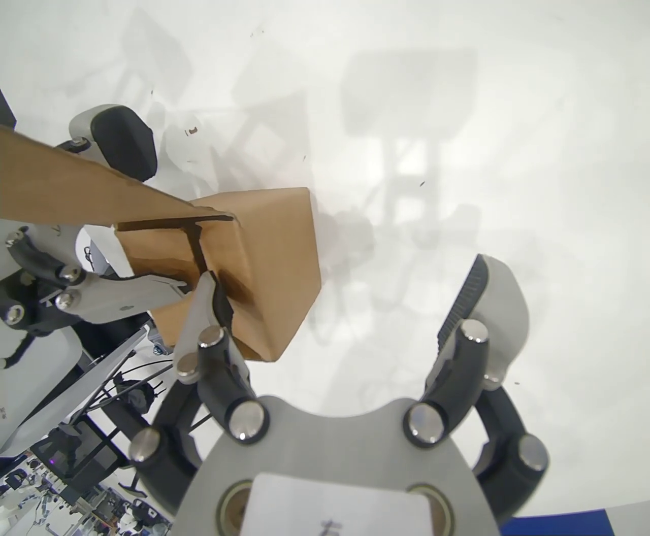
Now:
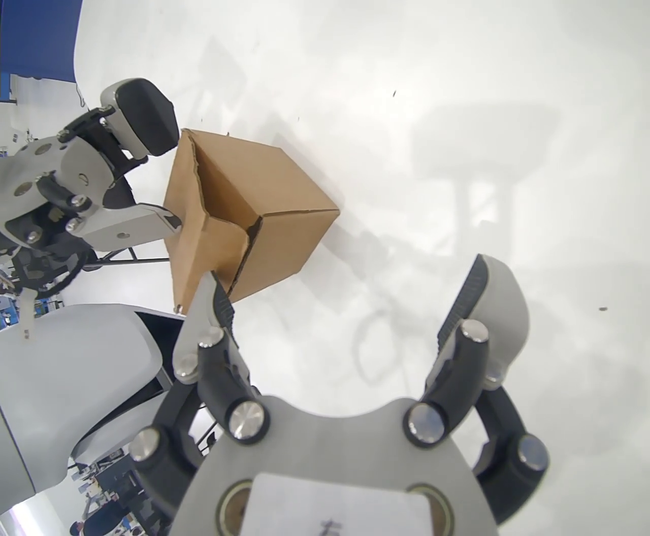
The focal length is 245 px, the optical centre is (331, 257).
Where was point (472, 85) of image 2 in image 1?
[499, 217]
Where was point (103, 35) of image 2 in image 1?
out of view
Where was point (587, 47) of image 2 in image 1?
[603, 227]
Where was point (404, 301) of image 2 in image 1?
[378, 358]
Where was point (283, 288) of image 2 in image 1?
hidden
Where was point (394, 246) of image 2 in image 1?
[381, 319]
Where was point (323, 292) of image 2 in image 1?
[299, 334]
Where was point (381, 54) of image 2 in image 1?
[425, 141]
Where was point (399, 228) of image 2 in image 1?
[390, 307]
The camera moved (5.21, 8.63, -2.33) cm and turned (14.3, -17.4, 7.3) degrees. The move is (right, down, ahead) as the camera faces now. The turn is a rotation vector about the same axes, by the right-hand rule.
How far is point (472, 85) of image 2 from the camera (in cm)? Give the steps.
Same point in image 1: (499, 217)
Lens distortion: small
Corrected for the turn = (499, 217) rotated by (-14.3, 17.4, -7.3) degrees = (630, 243)
Disparity in x = 630 - 472 = 158 px
Pixels from centre = 630 - 331 = 299 px
Depth = (focal length * move right - pixels from centre * move ahead) / disparity = (245 * 5.21 - 299 * (-2.33)) / 158 = (1276.45 - (-696.67)) / 158 = 1973.12 / 158 = 12.5 cm
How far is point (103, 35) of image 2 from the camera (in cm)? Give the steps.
Same point in image 1: out of view, so can't triangulate
Estimated depth ~ 32.5 cm
